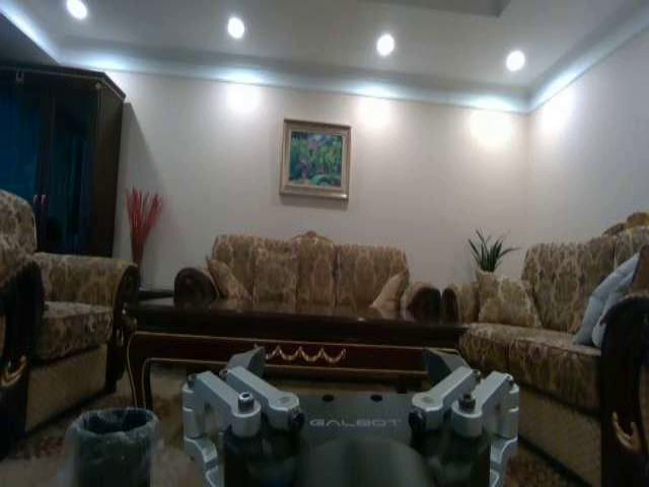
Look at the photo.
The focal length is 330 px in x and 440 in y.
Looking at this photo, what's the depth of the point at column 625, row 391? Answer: around 121.4cm
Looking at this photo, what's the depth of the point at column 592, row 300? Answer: around 153.9cm
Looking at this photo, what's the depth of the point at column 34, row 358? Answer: around 152.7cm
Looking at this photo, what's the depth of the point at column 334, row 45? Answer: around 346.9cm
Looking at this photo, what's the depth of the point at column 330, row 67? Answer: around 378.6cm
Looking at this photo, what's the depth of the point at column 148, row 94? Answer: around 365.8cm
